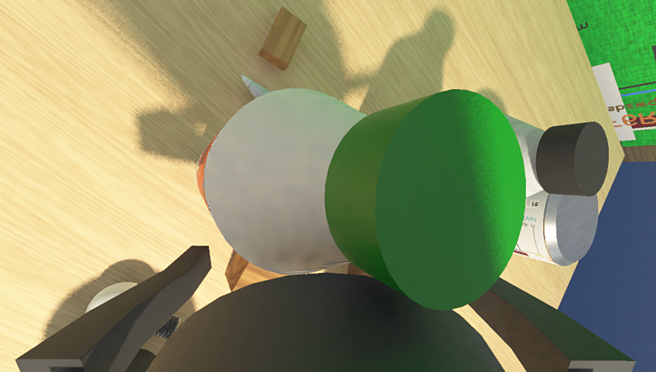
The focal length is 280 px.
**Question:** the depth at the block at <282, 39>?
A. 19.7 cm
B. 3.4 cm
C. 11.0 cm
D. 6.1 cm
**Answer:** A. 19.7 cm

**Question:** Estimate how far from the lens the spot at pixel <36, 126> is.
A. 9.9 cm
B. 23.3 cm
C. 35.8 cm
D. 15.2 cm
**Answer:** D. 15.2 cm

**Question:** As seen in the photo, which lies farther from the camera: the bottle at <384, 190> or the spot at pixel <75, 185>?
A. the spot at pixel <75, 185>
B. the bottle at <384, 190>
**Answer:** A. the spot at pixel <75, 185>

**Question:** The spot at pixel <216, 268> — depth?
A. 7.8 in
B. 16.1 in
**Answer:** A. 7.8 in

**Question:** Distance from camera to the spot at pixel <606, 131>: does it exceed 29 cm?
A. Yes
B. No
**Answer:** A. Yes

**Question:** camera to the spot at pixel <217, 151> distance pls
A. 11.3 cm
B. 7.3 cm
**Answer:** B. 7.3 cm

